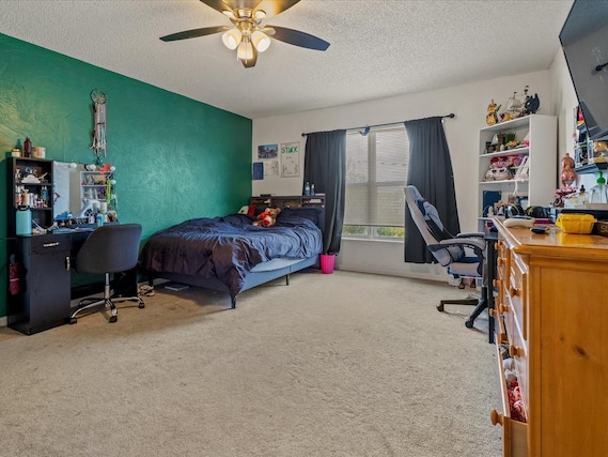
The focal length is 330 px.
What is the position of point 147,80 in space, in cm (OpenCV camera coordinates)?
(-184, -174, 384)

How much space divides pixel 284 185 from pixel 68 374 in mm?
3983

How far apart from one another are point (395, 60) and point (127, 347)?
3463 millimetres

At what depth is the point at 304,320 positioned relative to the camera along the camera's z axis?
290 cm

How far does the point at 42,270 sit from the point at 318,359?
2.35m

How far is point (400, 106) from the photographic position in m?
4.47

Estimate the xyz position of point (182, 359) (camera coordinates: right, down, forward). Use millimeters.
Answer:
(-811, 866, 2174)

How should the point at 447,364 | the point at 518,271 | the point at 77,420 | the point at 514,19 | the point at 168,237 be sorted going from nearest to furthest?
the point at 518,271
the point at 77,420
the point at 447,364
the point at 514,19
the point at 168,237

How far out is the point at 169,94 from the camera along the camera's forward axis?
419 centimetres

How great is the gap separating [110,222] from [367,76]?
3251 mm

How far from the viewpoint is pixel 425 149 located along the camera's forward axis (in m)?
4.25

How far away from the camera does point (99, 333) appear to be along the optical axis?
2587 mm

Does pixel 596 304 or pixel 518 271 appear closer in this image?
pixel 596 304

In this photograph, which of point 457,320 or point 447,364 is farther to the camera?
point 457,320

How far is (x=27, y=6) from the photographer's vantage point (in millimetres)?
2358

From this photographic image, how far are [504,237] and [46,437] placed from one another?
6.96 feet

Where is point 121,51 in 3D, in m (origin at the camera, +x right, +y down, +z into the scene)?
(-1.73, -1.67, 3.09)

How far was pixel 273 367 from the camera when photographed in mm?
2066

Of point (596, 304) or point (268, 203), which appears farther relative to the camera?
point (268, 203)

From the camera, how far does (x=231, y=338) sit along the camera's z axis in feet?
8.23

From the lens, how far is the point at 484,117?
12.9 ft

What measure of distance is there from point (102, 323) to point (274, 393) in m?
1.87

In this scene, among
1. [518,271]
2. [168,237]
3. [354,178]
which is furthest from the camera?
[354,178]
